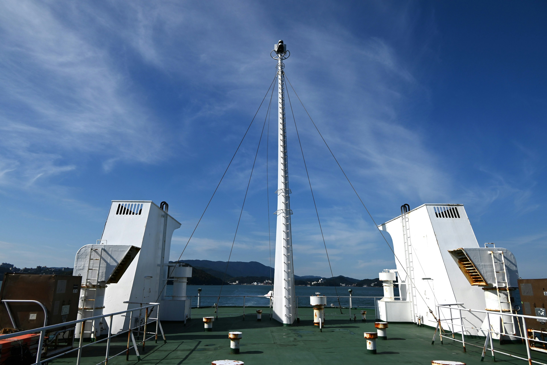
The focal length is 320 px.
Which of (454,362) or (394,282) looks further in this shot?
(394,282)

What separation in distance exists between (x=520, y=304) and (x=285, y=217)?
9972 mm

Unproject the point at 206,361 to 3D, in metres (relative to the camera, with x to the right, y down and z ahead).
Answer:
(-1.66, 4.44, 7.88)

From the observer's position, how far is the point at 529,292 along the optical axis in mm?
9594

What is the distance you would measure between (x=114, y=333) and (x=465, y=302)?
12904 mm

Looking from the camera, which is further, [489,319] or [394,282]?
[394,282]

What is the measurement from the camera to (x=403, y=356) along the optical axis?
8383 mm

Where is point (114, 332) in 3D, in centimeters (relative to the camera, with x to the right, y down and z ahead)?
(-571, 541, 1141)

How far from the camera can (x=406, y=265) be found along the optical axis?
50.2 feet

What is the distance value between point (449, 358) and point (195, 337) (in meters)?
7.80

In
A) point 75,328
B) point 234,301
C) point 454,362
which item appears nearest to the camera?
point 454,362

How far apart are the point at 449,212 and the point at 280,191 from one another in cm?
729

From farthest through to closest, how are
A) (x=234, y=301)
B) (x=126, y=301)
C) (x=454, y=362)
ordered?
(x=234, y=301)
(x=126, y=301)
(x=454, y=362)

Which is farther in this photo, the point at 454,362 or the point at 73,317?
the point at 73,317

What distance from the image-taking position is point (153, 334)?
1050 cm

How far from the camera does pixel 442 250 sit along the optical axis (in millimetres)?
12648

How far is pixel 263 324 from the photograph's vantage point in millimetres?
13477

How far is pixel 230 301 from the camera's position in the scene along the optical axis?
235ft

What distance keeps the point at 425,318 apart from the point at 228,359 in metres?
9.62

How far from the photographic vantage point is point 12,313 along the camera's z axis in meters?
7.98

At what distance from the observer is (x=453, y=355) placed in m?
8.65

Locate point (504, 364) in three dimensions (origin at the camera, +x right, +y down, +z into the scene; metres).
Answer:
(5.62, 4.42, 7.73)

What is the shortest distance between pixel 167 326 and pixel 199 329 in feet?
5.43
